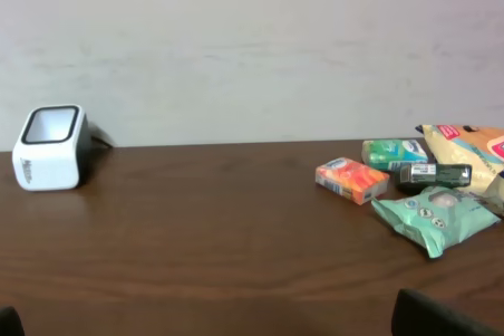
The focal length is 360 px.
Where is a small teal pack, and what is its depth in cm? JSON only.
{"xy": [388, 154], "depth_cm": 47.3}
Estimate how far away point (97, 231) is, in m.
0.421
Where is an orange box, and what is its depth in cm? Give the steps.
Location: (354, 180)
Edges: (319, 166), (381, 192)
Size in the image = √((381 − 319)² + (192 − 166)²) = 67 px
True size ≈ 7.8 cm
Depth = focal length × true size / size in the image = 360 × 7.8 / 67 = 41.9 cm
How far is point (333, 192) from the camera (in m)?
0.465
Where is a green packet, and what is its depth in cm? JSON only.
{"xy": [438, 217], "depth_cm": 35.3}
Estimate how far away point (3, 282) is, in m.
0.354
